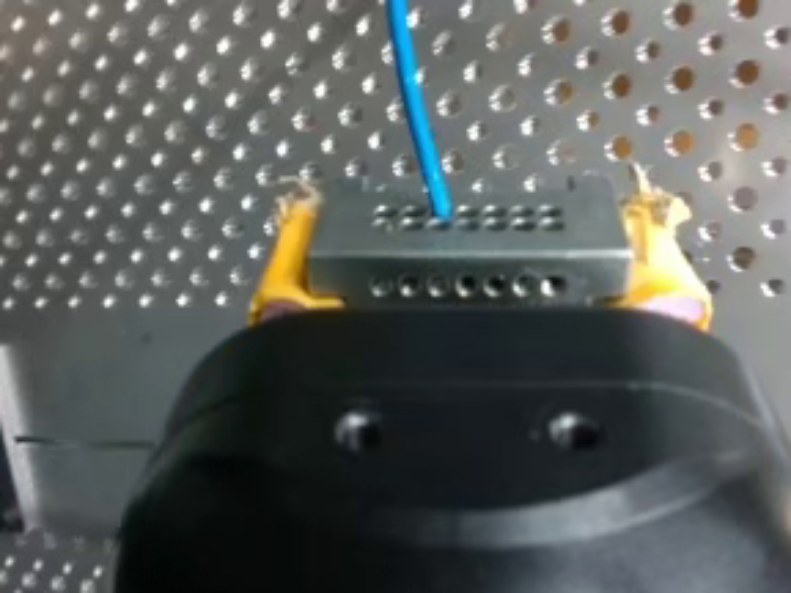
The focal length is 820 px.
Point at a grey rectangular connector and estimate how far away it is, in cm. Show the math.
Pixel: (525, 251)
Edges: (314, 240), (627, 240)
Apparent size = 627 - 314 = 313 px
Physical size ≈ 4.6 cm
Depth = focal length · physical size / apparent size = 820 · 4.6 / 313 = 12.1 cm
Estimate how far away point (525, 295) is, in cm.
12.2
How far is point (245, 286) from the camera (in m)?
0.350
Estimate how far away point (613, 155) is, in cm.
28.7
